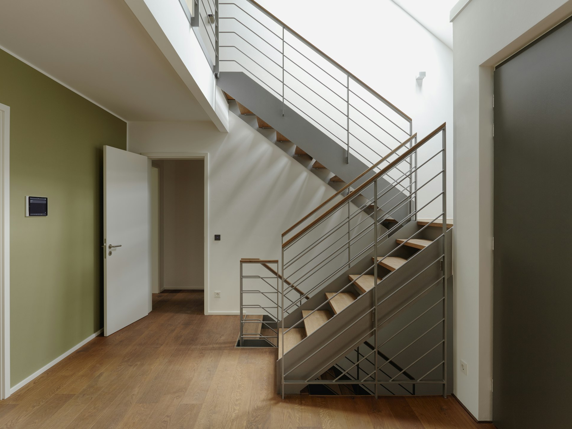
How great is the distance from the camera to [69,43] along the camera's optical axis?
2.65m

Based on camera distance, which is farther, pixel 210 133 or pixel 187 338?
pixel 210 133

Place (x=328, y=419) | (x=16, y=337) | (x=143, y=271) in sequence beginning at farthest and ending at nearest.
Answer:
(x=143, y=271) → (x=16, y=337) → (x=328, y=419)

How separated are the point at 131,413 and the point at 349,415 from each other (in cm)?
146

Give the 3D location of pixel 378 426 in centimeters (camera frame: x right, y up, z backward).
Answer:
(58, -133, -232)

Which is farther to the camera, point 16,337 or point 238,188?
point 238,188

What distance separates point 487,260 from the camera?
232cm

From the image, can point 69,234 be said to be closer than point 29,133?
No

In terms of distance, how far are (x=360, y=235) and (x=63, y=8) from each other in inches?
146

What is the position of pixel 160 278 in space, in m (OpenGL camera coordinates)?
(-2.21, -1.13, -6.52)

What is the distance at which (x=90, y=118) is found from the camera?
13.2 ft

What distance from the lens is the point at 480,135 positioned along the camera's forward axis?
232 centimetres

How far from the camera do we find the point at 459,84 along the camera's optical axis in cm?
258

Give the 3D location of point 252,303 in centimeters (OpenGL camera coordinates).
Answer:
(-45, -118, -494)

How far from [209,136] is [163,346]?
266 centimetres

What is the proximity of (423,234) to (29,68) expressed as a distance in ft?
11.9

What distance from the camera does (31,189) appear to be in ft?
10.0

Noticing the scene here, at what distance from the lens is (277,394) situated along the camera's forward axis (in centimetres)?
275

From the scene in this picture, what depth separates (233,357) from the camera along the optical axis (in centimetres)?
350

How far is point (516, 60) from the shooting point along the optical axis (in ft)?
6.72

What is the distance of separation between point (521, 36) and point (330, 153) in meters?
2.30

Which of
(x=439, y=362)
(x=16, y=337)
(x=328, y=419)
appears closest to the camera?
(x=328, y=419)

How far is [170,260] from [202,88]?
162 inches
